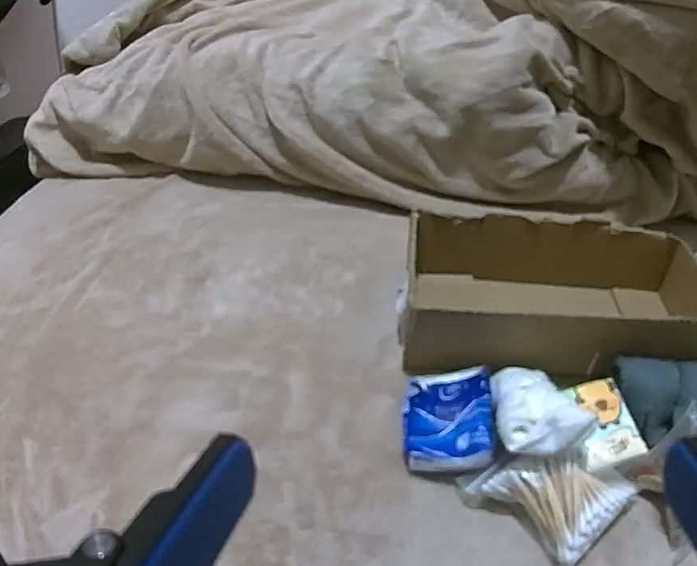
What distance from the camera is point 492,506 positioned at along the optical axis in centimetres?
27.4

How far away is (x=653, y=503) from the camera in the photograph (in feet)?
0.846

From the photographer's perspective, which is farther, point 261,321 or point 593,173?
point 593,173

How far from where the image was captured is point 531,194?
50.9cm

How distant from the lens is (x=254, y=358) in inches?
14.91

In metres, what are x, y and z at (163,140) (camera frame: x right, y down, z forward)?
(-0.252, -0.187, 0.606)

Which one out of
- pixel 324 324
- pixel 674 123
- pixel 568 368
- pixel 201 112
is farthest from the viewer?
pixel 201 112

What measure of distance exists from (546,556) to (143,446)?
0.917 ft

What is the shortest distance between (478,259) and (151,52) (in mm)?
549

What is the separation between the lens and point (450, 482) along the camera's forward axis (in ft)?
0.947

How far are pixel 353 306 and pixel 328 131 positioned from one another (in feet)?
0.734

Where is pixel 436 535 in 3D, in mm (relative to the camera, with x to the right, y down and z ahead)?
(47, 151, 265)

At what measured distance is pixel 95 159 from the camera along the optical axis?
2.210 ft

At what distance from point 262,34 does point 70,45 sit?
0.365 m

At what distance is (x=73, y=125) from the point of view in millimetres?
652

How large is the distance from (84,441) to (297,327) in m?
0.199

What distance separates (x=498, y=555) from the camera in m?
0.252

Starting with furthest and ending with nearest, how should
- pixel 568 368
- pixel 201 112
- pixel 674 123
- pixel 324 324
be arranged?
1. pixel 201 112
2. pixel 674 123
3. pixel 324 324
4. pixel 568 368

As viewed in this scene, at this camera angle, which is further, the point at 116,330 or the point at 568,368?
the point at 116,330

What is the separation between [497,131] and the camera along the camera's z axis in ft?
1.550

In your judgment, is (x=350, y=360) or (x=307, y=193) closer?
(x=350, y=360)

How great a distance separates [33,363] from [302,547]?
11.78 inches

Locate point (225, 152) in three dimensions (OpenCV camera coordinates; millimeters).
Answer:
(-155, -157, 579)
